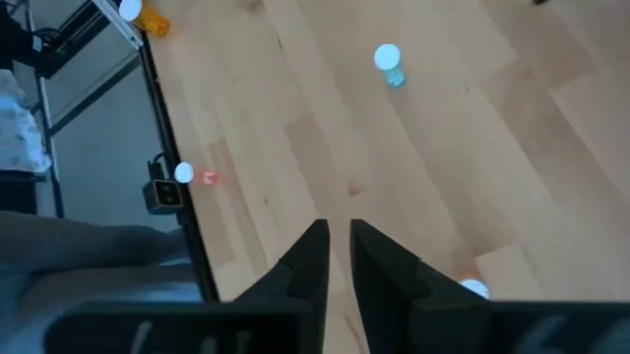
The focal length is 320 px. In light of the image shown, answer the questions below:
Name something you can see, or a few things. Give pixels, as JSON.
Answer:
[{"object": "pink-red bottle", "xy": [472, 288]}]

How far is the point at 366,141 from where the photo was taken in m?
0.396

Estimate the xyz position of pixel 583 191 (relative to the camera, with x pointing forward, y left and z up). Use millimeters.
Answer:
(302, -258, -14)

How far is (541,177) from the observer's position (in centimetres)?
31.7

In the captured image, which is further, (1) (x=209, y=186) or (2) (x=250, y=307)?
(1) (x=209, y=186)

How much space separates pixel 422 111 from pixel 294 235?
0.221m

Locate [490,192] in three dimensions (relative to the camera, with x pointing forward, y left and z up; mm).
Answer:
(334, -185, -16)

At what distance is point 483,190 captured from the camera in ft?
1.106

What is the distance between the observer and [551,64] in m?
0.327

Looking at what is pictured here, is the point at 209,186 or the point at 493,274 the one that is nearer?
the point at 493,274

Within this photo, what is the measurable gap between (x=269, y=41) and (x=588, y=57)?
0.389 m

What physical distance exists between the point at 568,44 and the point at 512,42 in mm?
51

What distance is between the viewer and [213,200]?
0.482 meters

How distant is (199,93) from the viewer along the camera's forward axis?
524 millimetres

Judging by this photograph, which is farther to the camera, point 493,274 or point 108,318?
point 493,274

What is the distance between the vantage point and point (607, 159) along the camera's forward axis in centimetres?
29.8

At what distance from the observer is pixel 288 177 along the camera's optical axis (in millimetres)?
434

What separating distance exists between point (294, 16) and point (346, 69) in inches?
5.00
